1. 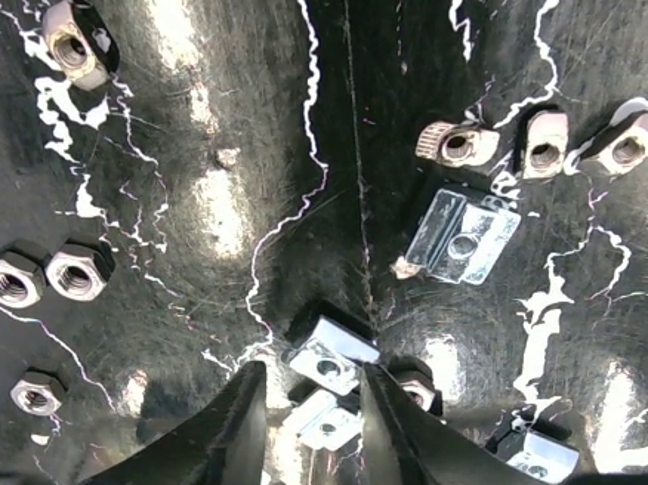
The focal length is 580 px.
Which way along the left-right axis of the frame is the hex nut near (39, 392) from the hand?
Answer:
Left.
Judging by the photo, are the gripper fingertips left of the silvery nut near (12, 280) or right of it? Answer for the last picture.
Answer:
Right.
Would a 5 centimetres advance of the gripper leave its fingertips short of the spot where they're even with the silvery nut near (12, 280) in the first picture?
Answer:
No.
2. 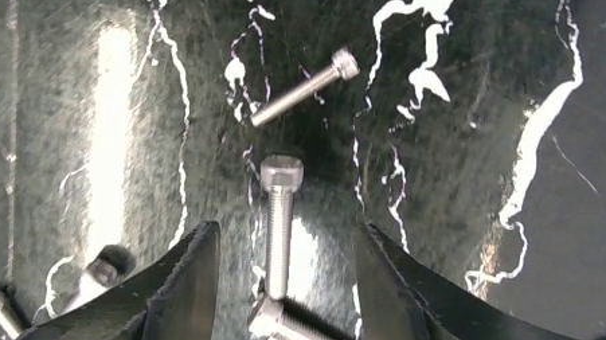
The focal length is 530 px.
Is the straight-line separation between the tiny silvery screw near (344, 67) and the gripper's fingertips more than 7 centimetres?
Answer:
No.
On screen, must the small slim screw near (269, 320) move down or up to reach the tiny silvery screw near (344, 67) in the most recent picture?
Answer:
Up.
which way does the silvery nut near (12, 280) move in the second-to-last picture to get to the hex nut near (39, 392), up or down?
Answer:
Down.
